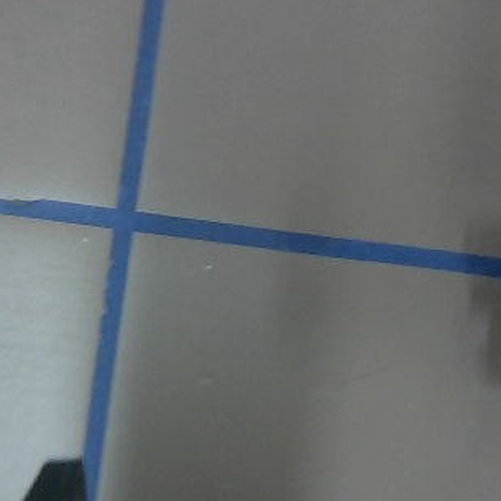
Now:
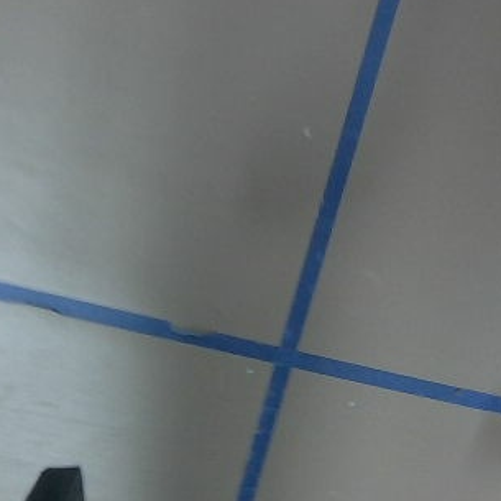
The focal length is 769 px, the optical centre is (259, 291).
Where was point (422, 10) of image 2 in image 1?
out of view
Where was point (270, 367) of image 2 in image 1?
[108, 233]
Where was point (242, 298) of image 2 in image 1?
[65, 156]
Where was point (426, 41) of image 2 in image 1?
out of view
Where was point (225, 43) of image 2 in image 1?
out of view
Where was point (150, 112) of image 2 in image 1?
out of view
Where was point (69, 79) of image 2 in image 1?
out of view
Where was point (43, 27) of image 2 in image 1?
out of view
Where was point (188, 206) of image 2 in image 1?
out of view
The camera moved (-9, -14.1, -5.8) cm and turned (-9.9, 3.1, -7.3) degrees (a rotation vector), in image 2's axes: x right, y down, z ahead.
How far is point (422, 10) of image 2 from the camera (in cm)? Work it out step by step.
Same point in image 1: out of view, so can't triangulate
Depth by eye ≈ 37.3 cm
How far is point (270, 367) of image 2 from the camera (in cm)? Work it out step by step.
Same point in image 1: (108, 233)
Lens distortion: small
Corrected for the turn = (108, 233) rotated by (9.9, -3.1, 7.3) degrees = (77, 72)
Disparity in y = 72 - 367 = -295 px
Pixels from centre = 72 - 291 = -219 px
Depth = (focal length · move down - pixels from centre · move ahead) / disparity = (769 · (-14.1) - (-219) · (-5.8)) / (-295) = (-10842.9 - 1270.2) / (-295) = -12113.1 / (-295) = 41.1 cm
